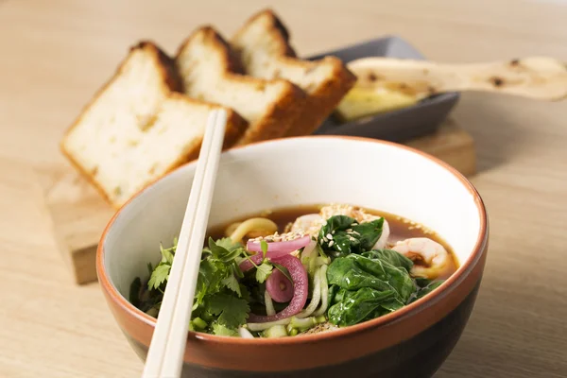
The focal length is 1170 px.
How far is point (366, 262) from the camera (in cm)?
46.3
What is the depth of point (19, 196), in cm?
68.4
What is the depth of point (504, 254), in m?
0.580
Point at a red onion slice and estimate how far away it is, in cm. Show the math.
Location: (297, 291)
Edge pixels: (274, 320), (301, 264)
Span in pixels = sqrt((301 - 274)^2 + (320 - 264)^2) = 62 px
Actual span ≈ 2.5 cm
Distance from the camera = focal length * actual span / span in pixels = 1170 * 2.5 / 62 = 47.2 cm
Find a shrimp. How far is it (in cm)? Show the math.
Location: (424, 255)
Edge pixels: (398, 242), (446, 268)
Span in pixels = sqrt((446 - 398)^2 + (268 - 242)^2) = 55 px
Actual span ≈ 2.4 cm
Distance from the camera = focal length * actual span / span in pixels = 1170 * 2.4 / 55 = 51.1 cm
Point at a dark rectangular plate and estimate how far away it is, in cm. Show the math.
Location: (394, 119)
Edge pixels: (328, 51), (430, 132)
Span in pixels = sqrt((430 - 328)^2 + (132 - 51)^2) = 130 px
Actual span ≈ 7.3 cm
Distance from the camera = focal length * actual span / span in pixels = 1170 * 7.3 / 130 = 65.7 cm
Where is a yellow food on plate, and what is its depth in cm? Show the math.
Location: (371, 102)
Edge pixels: (336, 108), (416, 96)
Span in pixels = sqrt((416 - 336)^2 + (108 - 96)^2) = 81 px
Actual span ≈ 4.6 cm
Distance from the camera = focal length * actual span / span in pixels = 1170 * 4.6 / 81 = 66.4 cm
